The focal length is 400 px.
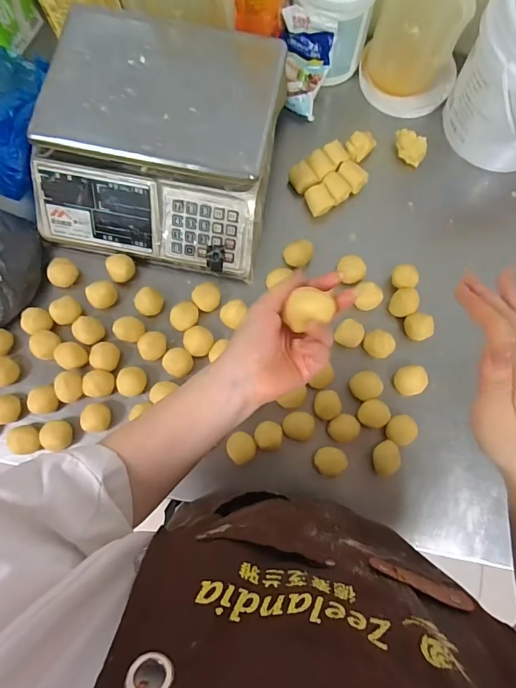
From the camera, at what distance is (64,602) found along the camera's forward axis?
21.6cm

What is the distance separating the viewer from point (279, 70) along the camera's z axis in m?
0.58

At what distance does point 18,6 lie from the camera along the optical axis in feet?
2.29

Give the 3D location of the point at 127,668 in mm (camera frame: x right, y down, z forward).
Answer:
(-62, 154, 179)

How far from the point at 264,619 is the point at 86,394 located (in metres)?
0.45

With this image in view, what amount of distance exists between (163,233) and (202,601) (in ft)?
1.66

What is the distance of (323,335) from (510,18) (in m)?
0.51

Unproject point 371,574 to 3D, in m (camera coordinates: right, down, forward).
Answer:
(0.075, 0.154, 0.252)

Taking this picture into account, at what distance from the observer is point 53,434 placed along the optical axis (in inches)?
22.06

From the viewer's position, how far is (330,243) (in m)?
0.66

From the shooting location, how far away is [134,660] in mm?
183

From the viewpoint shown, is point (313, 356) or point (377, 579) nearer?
point (377, 579)

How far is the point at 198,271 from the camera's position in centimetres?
62.5

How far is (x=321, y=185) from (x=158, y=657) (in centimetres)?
62.8

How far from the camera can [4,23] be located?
683mm

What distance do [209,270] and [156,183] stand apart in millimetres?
139

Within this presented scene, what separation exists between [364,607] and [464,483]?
0.42m

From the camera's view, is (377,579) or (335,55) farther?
(335,55)

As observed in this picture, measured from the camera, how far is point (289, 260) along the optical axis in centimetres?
62.9

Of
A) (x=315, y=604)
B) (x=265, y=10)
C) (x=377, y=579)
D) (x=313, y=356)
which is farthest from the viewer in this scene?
(x=265, y=10)

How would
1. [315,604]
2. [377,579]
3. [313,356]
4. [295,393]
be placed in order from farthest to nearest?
[295,393] → [313,356] → [377,579] → [315,604]

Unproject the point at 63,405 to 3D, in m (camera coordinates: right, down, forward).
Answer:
(-0.288, 0.093, 0.587)

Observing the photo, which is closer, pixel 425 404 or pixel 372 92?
pixel 425 404
